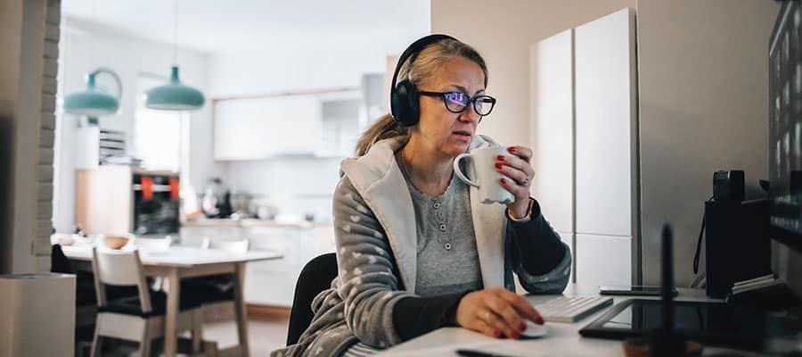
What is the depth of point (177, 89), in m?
4.391
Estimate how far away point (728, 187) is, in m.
1.490
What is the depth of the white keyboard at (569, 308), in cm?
114.4
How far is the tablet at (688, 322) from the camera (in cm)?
100.0
